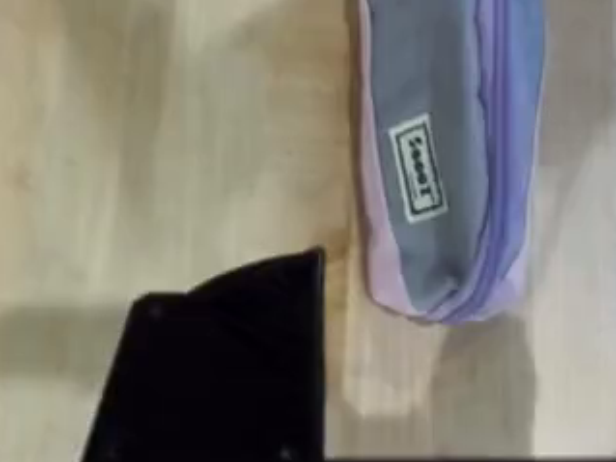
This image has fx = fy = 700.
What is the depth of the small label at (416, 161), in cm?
28.0
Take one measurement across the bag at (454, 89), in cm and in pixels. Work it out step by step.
Actual size ≈ 7.6 cm
Edge pixels: (362, 89), (539, 89)
Apparent size = 539 − 362 = 177 px
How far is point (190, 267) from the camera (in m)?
0.310
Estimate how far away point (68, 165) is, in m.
0.308
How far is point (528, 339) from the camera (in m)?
0.333
